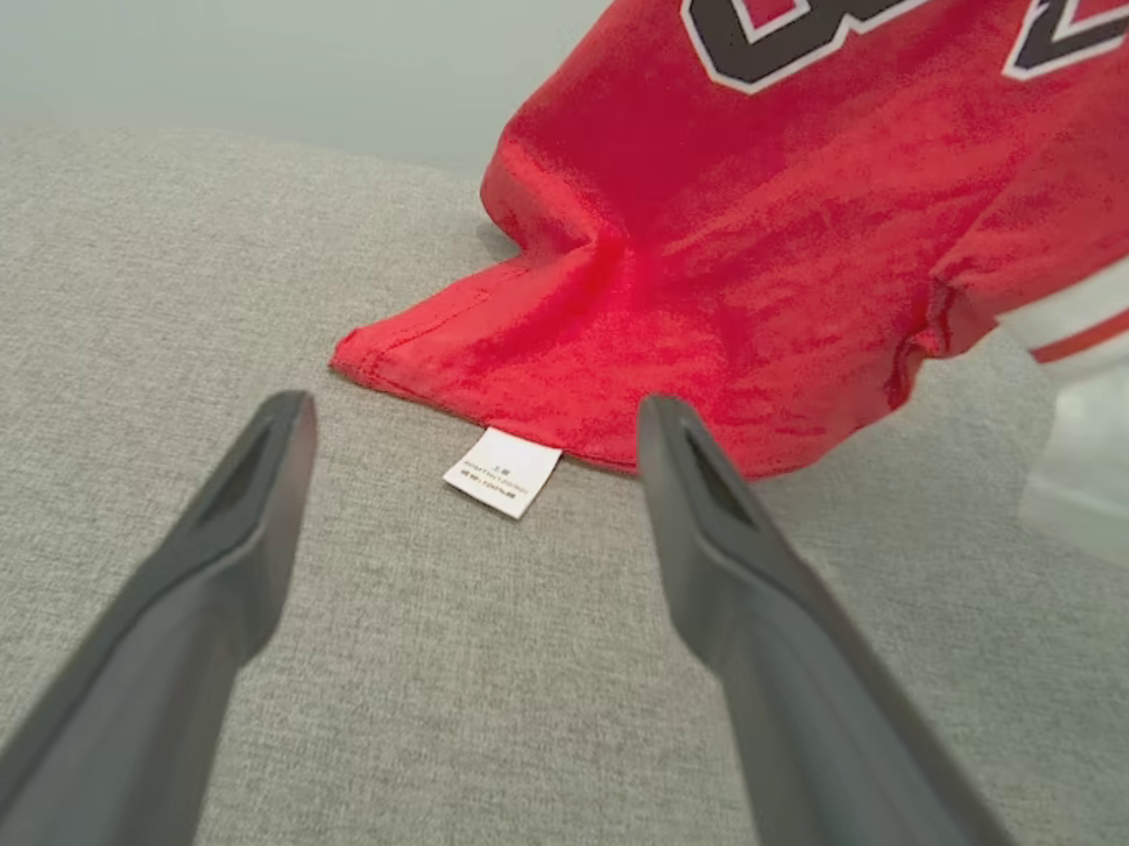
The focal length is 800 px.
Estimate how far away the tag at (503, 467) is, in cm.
24.4
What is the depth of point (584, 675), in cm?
19.8
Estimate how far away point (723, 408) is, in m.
0.252
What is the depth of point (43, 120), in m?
0.435
